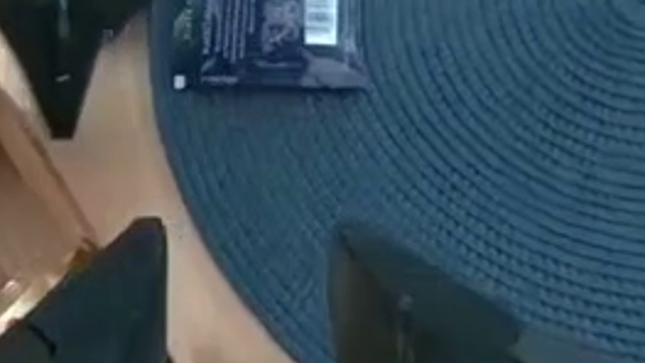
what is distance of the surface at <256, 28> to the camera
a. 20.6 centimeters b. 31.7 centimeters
b.
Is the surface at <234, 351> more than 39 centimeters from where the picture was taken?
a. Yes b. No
b.
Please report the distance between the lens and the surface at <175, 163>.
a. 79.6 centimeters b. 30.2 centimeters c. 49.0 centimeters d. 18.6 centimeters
b.
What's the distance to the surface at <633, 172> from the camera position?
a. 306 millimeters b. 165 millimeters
a.
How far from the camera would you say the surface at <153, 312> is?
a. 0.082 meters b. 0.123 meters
a.
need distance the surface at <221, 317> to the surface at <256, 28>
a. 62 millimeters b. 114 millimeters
b.
